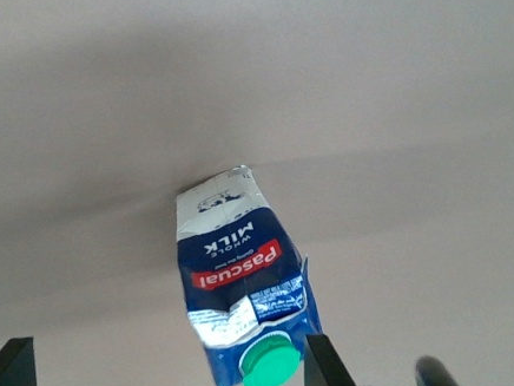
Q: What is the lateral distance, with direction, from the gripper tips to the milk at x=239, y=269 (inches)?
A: Roughly 1.4 in right.
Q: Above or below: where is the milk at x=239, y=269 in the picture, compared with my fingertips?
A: In the picture, the milk at x=239, y=269 is above the fingertips.
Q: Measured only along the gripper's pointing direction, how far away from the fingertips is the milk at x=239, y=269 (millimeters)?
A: About 105 mm along the axis.
